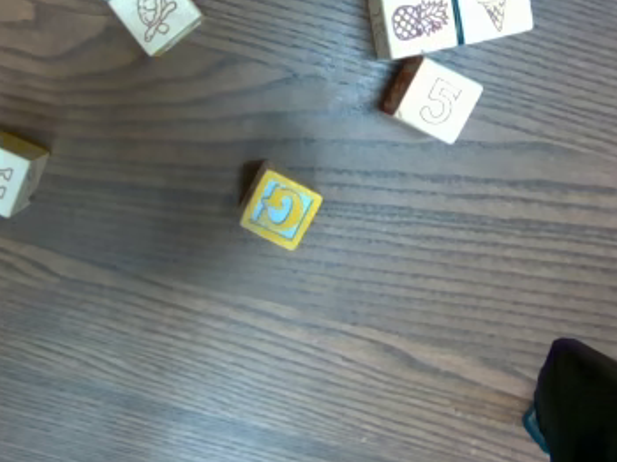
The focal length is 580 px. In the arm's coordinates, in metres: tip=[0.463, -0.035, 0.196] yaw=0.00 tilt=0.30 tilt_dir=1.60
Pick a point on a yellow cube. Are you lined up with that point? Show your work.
Yellow cube: pixel (282, 203)
Spot straight below the gripper: (233, 175)
Error right in the picture ≈ 0.023 m
Error up in the picture ≈ -0.007 m
Picture right, in the arm's axes = (cos(yaw), sin(yaw)) = (cos(0.00), sin(0.00)) = (1.000, 0.000)
Picture up, in the arm's axes = (-sin(yaw), cos(yaw)) = (0.000, 1.000)
Move = error right × picture right + error up × picture up = 0.023 × (1.000, 0.000) + (-0.007) × (0.000, 1.000) = (0.023, -0.007) m
Target = tip + move = (0.463, -0.035) + (0.023, -0.007) = (0.486, -0.042) m
Length of the move = √(0.023² + (-0.007)²) = 0.024 m
Lined up (within 0.02 m)? 0.024 ≥ 0.02, so no
